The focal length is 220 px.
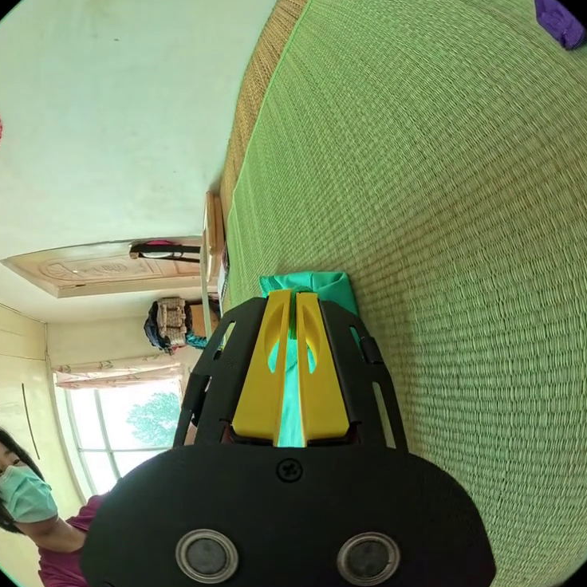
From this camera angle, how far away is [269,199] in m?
0.410

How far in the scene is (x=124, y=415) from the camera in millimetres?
2601

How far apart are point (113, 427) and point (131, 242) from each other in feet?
10.818

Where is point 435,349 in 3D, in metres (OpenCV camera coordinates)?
(0.096, 0.038, 0.131)

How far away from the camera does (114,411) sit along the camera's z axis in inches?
100.73

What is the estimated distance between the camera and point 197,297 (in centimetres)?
265.0

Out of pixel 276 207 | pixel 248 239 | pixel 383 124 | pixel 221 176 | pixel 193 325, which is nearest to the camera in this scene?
pixel 383 124

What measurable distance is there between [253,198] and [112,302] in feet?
8.943

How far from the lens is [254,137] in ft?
1.547

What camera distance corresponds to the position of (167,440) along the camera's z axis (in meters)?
2.764

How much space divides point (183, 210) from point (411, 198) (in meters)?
1.272

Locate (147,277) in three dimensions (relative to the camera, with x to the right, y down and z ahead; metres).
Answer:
(-1.515, -0.176, 2.023)

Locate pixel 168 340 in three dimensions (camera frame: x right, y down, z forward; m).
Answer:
(-1.432, 0.529, 2.295)

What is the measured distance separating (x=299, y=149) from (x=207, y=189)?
0.904 m

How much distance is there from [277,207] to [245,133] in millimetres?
369

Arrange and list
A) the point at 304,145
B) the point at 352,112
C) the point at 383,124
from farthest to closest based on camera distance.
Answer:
the point at 304,145 → the point at 352,112 → the point at 383,124

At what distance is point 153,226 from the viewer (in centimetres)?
118.6

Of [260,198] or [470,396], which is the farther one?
[260,198]

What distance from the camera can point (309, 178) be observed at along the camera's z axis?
273 millimetres

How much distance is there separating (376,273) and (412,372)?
0.278 ft

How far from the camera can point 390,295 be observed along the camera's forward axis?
17.0 cm

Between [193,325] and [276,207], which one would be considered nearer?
[276,207]

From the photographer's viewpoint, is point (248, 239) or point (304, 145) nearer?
point (304, 145)
